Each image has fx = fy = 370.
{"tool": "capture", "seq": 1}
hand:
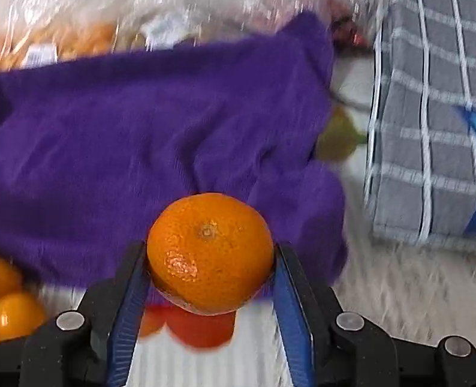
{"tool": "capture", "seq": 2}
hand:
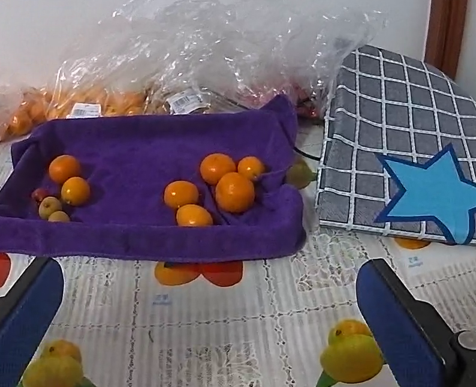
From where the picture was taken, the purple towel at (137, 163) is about 46.2 cm away.
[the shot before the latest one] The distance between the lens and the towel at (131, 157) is 27.2 cm.
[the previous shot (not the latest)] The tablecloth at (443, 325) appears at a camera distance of 17.6 cm.
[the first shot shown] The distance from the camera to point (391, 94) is 24.6 cm.
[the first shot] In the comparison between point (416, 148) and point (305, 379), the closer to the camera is point (305, 379).
